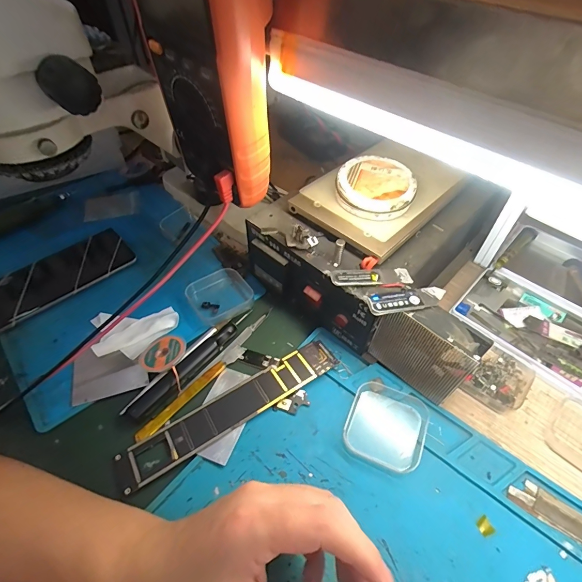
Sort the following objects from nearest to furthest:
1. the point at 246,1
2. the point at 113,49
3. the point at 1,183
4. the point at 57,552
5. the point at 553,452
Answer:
the point at 246,1 < the point at 57,552 < the point at 553,452 < the point at 1,183 < the point at 113,49

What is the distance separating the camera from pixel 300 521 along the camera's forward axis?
0.600 feet

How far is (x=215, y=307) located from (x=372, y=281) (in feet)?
0.58

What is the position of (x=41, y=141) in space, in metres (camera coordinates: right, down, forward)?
(-0.190, -0.114, 0.268)

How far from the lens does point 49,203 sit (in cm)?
50.1

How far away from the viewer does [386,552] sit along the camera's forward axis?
25.4 centimetres

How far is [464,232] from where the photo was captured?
392 mm

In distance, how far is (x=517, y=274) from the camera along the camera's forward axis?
0.44 meters

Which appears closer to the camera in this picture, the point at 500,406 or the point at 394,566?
the point at 394,566

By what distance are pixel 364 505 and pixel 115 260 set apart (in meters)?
0.37

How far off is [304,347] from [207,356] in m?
0.10

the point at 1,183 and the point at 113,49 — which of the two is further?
the point at 113,49

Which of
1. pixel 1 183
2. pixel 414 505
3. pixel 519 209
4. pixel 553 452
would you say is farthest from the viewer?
pixel 1 183

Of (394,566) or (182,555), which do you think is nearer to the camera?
(182,555)

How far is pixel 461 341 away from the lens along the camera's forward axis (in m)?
0.27

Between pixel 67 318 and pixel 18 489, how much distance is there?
18.7 cm

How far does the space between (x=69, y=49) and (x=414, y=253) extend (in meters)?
0.33

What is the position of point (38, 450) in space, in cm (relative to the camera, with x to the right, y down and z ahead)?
(-21.4, 13.5, 29.8)

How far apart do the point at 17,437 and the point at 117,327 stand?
0.12 m

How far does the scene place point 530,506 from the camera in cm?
27.3

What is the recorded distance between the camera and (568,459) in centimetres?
30.0

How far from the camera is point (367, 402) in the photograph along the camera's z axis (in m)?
0.32

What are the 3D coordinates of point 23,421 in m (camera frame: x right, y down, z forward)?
(-0.233, 0.114, 0.308)
